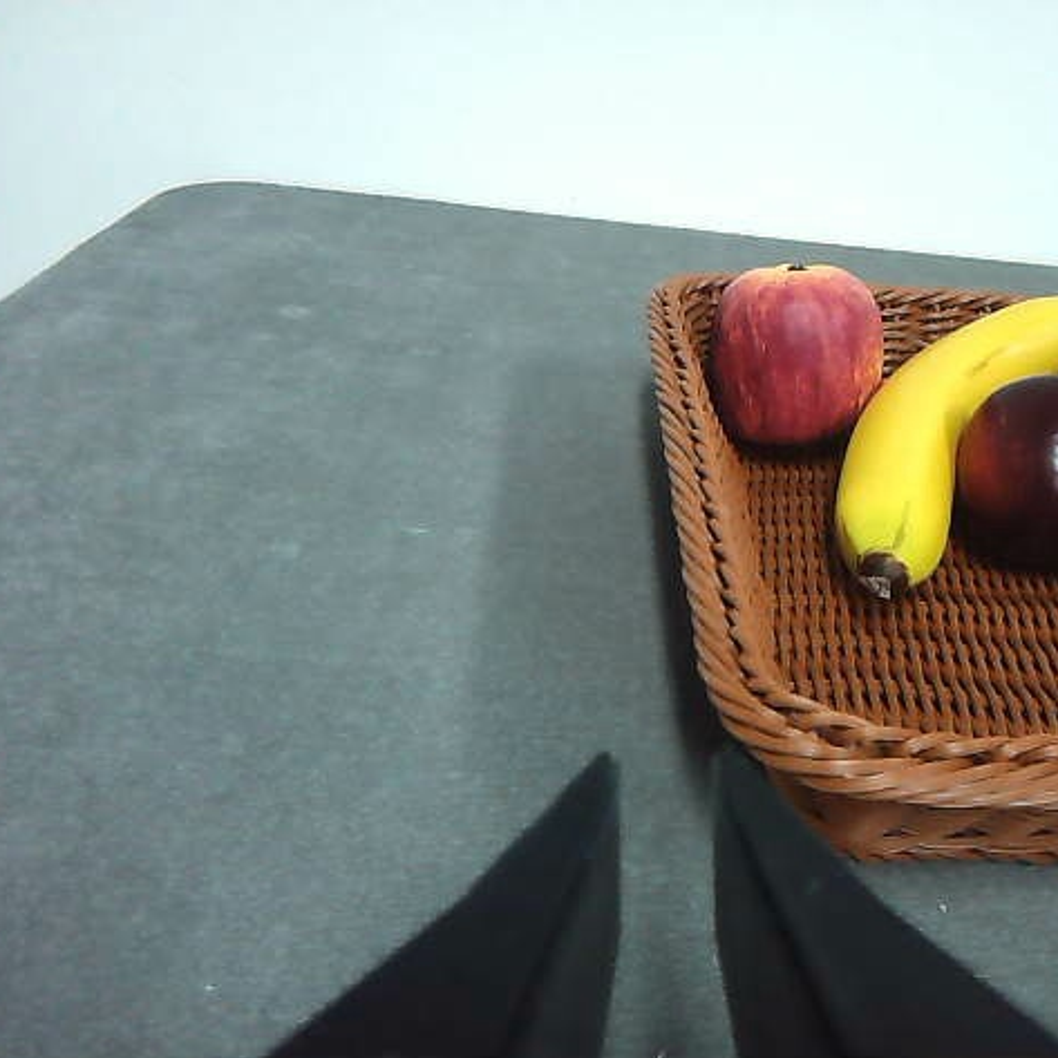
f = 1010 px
Measure the width of the red apple from the image.
A) 7 centimeters B) 17 centimeters C) 27 centimeters D) 11 centimeters
A) 7 centimeters

the depth at the dark maroon round fruit?
A) 33 centimeters B) 62 centimeters
A) 33 centimeters

Is the wicker basket or is the banana the farther one from the camera?
A) the banana B) the wicker basket
A) the banana

Give me the depth of the red apple.
A) 38 centimeters B) 65 centimeters C) 22 centimeters
A) 38 centimeters

